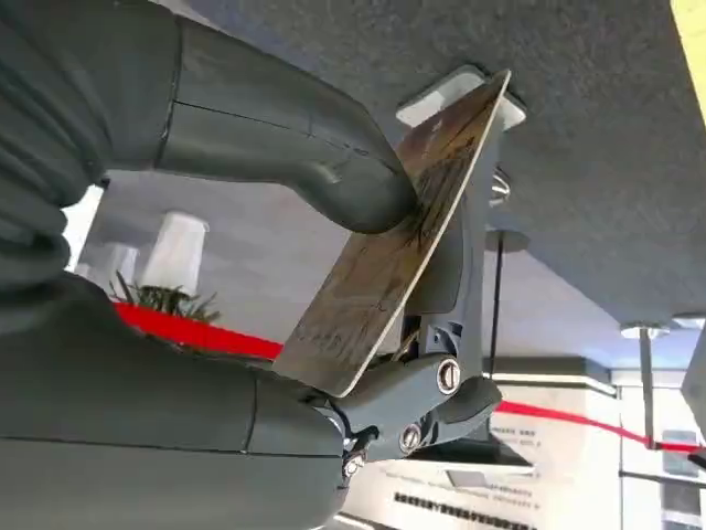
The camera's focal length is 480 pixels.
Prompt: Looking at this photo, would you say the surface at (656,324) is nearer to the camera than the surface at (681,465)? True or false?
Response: True

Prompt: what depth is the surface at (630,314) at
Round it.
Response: 3.3 m

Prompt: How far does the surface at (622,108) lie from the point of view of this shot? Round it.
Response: 1.4 m

